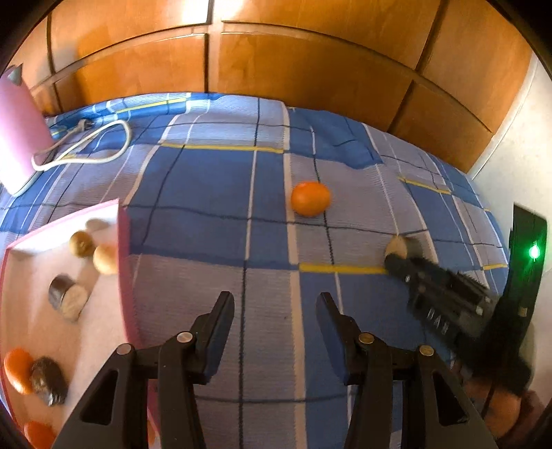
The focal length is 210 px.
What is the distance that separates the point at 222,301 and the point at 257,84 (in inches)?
14.36

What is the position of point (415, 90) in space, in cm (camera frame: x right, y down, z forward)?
(29.1, -30.7, 27.8)

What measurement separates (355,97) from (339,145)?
15.0 cm

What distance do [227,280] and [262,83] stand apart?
1.106 ft

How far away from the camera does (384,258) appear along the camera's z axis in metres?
0.197

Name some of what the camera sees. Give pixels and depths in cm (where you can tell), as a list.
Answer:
- blue checked bedsheet (207, 180): 21.2 cm
- white wall (518, 155)
- pink box (123, 263): 13.1 cm
- loose orange (311, 199): 19.0 cm
- kiwi (82, 244)
- dark halved fruit (67, 297)

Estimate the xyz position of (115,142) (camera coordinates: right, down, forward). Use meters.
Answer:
(-0.239, -0.147, 0.227)

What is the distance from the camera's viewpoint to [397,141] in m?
0.333

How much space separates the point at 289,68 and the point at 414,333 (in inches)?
16.35

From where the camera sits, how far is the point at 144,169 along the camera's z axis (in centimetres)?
20.5

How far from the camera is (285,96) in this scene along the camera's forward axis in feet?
1.059

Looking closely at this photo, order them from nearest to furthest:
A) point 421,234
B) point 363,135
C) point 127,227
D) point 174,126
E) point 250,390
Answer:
1. point 250,390
2. point 127,227
3. point 421,234
4. point 174,126
5. point 363,135

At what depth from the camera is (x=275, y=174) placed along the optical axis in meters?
0.234

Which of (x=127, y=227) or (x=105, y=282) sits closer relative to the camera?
(x=105, y=282)

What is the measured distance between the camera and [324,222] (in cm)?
20.9

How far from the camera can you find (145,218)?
0.174 meters

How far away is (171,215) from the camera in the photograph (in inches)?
7.13

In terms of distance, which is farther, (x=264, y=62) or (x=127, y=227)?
(x=264, y=62)
